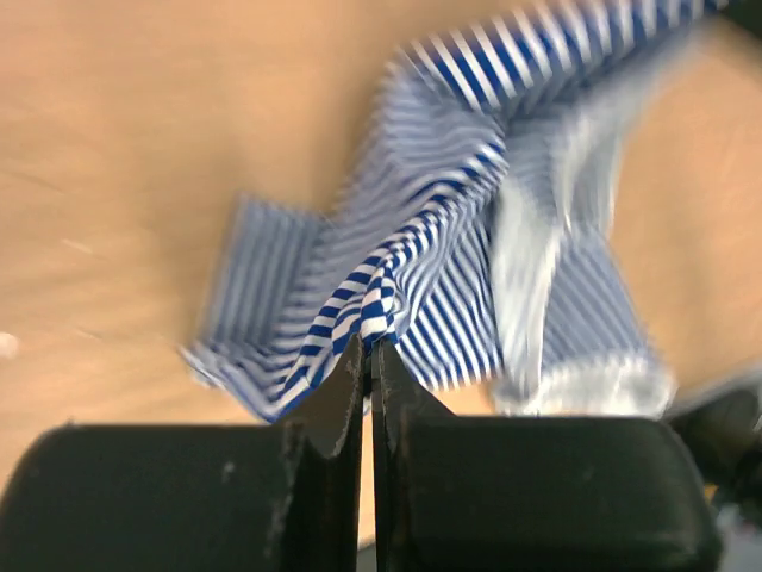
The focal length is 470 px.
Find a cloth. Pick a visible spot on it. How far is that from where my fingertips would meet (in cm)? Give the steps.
Where the fingertips would meet: pixel (371, 346), depth ≈ 14.9 cm
Cloth: pixel (461, 250), depth ≈ 35.6 cm
Ahead = object depth − fingertip depth = 35.6 − 14.9 = 20.7 cm
Right of the fingertips ≈ 6.4 cm
Down from the fingertips ≈ -4.7 cm
Total distance = √(ahead² + right² + down²) = √(20.7² + 6.4² + (-4.7)²) = 22.2 cm
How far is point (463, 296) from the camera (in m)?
0.36
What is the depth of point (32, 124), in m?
0.28
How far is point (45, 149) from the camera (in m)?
0.28
